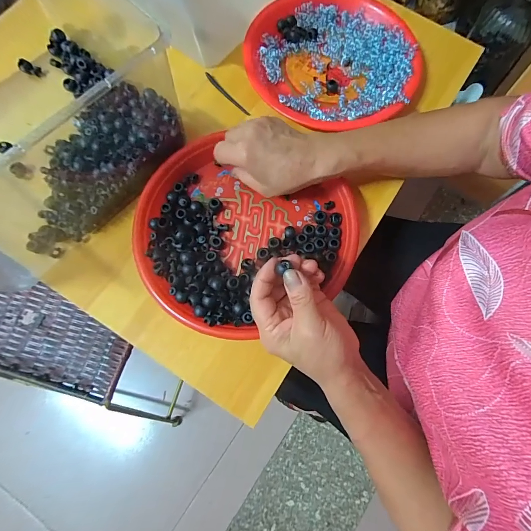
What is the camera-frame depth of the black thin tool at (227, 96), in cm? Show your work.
Edge pixels: (205, 72), (249, 116)
Real span parallel to the image plane ≈ 8.1 cm
Apparent span = sqrt((249 - 205)^2 + (116 - 72)^2) = 62 px
Focal length ≈ 310 px
Depth = focal length * real span / apparent span = 310 * 8.1 / 62 = 40.5 cm
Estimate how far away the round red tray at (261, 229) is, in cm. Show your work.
Edge pixels: (137, 203), (344, 286)
Real span parallel to the image plane ≈ 24.7 cm
Apparent span = sqrt((344 - 137)^2 + (286 - 203)^2) = 223 px
Depth = focal length * real span / apparent span = 310 * 24.7 / 223 = 34.3 cm
